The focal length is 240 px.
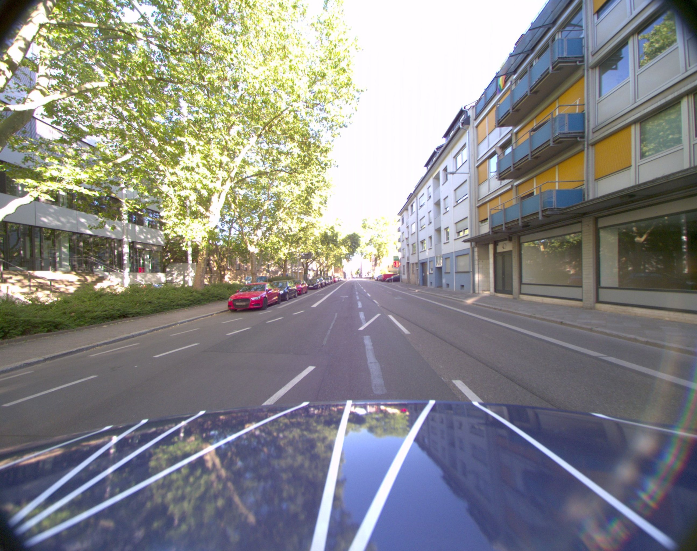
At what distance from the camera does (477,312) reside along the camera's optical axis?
10.9m

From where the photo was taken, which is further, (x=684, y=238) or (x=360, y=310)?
(x=684, y=238)

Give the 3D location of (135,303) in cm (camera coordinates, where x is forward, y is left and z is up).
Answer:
(1051, 921, -108)

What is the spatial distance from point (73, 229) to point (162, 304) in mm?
15612

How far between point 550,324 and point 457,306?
17.0 ft

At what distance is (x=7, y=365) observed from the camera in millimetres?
5188

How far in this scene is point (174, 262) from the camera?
121 feet

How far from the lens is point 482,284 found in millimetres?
16876

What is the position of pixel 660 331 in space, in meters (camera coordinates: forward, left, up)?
(6.29, -8.00, -1.37)

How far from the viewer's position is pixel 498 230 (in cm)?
1223

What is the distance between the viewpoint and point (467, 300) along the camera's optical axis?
14830mm

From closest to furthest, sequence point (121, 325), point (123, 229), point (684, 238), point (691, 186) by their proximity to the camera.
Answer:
point (691, 186)
point (121, 325)
point (684, 238)
point (123, 229)

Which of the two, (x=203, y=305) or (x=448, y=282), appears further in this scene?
(x=448, y=282)

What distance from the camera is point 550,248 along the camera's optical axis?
12.7 metres

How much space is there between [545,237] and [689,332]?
600 cm

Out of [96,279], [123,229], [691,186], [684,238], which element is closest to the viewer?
[691,186]

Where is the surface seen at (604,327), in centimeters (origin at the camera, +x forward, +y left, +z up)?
(699, -726, -140)

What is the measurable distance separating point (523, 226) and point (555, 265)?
4345mm

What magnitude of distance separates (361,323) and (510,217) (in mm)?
8622

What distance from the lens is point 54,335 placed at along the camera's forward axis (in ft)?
23.5

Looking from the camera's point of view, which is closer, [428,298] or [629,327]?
[629,327]

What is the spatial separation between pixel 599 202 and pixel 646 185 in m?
1.16

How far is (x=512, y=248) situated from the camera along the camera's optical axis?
532 inches
